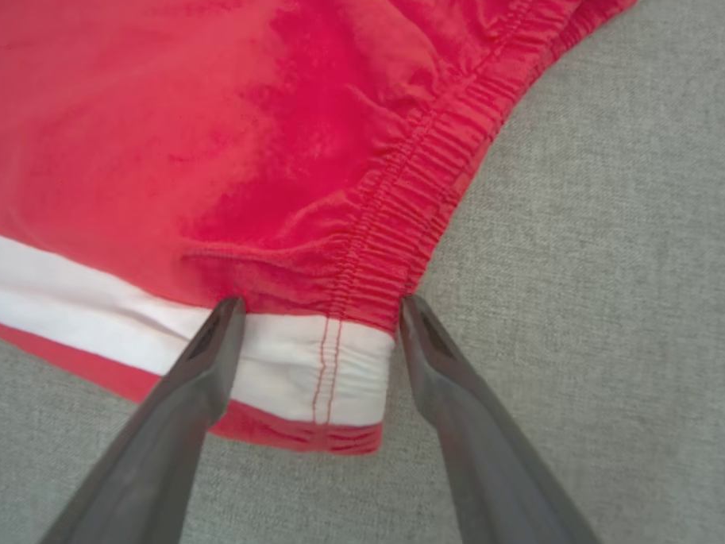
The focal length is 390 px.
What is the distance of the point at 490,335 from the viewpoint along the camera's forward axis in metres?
0.12

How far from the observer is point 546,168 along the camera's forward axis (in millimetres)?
123

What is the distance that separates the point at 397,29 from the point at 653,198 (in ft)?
0.30

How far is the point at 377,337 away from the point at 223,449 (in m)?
0.06

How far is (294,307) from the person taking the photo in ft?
0.35

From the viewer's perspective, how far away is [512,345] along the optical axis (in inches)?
4.52

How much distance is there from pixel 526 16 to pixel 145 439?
5.84 inches

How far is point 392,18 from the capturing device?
11.8 cm

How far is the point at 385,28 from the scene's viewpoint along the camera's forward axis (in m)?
0.12

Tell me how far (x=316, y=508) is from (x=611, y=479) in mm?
83

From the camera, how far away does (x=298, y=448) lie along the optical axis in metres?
0.11

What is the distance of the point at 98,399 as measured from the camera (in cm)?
11.4

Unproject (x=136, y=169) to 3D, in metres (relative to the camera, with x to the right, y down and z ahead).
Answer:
(-0.067, -0.031, 0.111)

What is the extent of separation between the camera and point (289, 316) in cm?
10.6

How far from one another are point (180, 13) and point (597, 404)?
178 mm

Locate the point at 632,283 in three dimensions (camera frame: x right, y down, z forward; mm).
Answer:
(78, 3, 118)

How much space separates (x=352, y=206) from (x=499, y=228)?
4.5 cm

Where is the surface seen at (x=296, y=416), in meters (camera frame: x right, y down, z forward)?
(-0.018, 0.039, 0.104)
